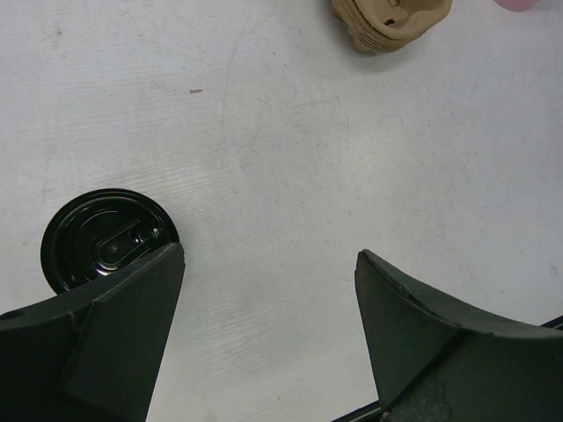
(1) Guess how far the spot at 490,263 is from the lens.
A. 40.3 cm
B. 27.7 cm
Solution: A.
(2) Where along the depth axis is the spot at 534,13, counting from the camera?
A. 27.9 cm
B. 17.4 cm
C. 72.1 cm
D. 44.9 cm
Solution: D.
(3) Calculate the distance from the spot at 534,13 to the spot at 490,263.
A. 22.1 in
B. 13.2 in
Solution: B.
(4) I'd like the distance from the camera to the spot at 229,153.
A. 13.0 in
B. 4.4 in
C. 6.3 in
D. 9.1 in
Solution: A.
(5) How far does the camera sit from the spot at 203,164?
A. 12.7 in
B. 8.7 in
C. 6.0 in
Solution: A.
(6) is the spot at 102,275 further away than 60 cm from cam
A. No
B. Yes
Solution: A.
